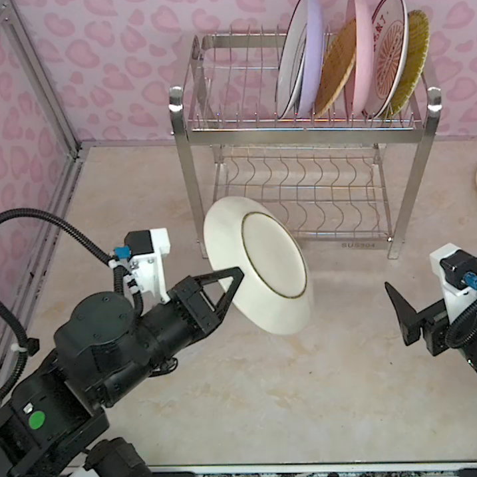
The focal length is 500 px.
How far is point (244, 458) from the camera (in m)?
0.792
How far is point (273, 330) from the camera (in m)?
0.641
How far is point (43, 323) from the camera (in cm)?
93.5
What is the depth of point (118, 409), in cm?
83.7
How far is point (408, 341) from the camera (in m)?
0.604
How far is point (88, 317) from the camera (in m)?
0.460
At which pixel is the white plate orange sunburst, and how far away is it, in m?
(388, 26), 0.823 m
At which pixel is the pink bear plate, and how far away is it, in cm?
(355, 104), 74.4 cm
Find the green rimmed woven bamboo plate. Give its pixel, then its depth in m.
(414, 73), 0.726 m
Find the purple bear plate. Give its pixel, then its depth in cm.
(315, 36), 69.8 cm
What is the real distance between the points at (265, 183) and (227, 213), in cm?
40.5
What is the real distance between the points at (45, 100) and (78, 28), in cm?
20.2
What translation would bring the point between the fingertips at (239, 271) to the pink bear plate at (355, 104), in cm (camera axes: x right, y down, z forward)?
16.3, -23.1, 11.1
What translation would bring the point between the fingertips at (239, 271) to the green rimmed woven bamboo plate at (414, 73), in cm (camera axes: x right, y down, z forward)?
24.6, -27.3, 9.4
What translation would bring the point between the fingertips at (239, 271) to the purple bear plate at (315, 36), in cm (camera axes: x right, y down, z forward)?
10.0, -31.9, 6.6
